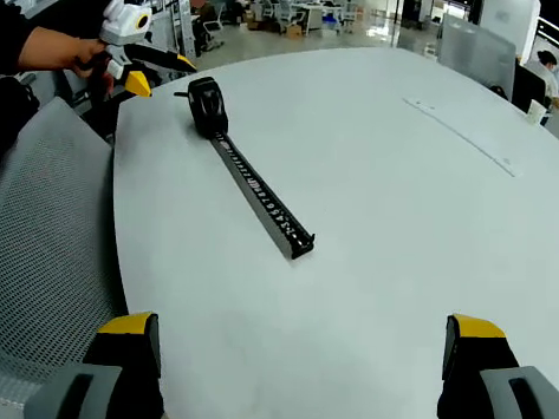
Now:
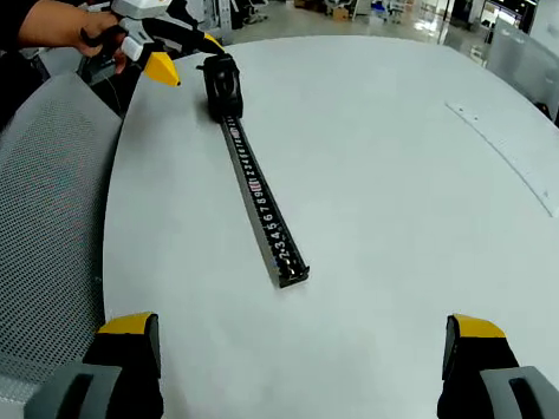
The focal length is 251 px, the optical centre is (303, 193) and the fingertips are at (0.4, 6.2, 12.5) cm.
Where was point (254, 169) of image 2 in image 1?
[249, 171]
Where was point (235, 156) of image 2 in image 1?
[230, 163]
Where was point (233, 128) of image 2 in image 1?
[222, 141]
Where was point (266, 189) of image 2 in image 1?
[264, 185]
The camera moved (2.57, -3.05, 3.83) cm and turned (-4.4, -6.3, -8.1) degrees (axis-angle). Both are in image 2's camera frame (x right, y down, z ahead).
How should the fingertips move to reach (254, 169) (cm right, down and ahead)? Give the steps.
In image 1: (249, 171)
Lens distortion: small
Corrected for the turn = (249, 171) rotated by (4.4, 6.3, 8.1) degrees = (282, 147)
Parallax in x = 282 - 254 = 28 px
Pixels from centre = 282 - 303 = -21 px
Depth = (focal length * move right - pixels from centre * move ahead) / parallax = (251 * 2.57 - (-21) * 3.83) / 28 = (645.07 - (-80.43)) / 28 = 725.5 / 28 = 25.9 cm
Right of the camera = (x - centre x) * depth / focal length = (254 - 303) * 25.9 / 251 = -5.1 cm
Down from the camera = (y - centre y) * depth / focal length = (169 - 193) * 25.9 / 251 = -2.5 cm
From the fingertips = (right, down, depth) - fingertips = (-5.1, -2.5, 25.9) - (0.4, 6.2, 12.5) = (-5.5, -8.7, 13.4) cm
Between the fingers? no
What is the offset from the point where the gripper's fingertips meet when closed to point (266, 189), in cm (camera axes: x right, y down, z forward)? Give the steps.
In image 1: (264, 185)
Lens distortion: small
Corrected for the turn = (264, 185) rotated by (4.4, 6.3, 8.1) degrees = (295, 162)
Parallax in x = 295 - 266 = 29 px
Pixels from centre = 295 - 303 = -8 px
Depth = (focal length * move right - pixels from centre * move ahead) / parallax = (251 * 2.57 - (-8) * 3.83) / 29 = (645.07 - (-30.64)) / 29 = 675.71 / 29 = 23.3 cm
Right of the camera = (x - centre x) * depth / focal length = (266 - 303) * 23.3 / 251 = -3.4 cm
Down from the camera = (y - centre y) * depth / focal length = (189 - 193) * 23.3 / 251 = -0.4 cm
From the fingertips = (right, down, depth) - fingertips = (-3.4, -0.4, 23.3) - (0.4, 6.2, 12.5) = (-3.8, -6.6, 10.8) cm
Between the fingers? no
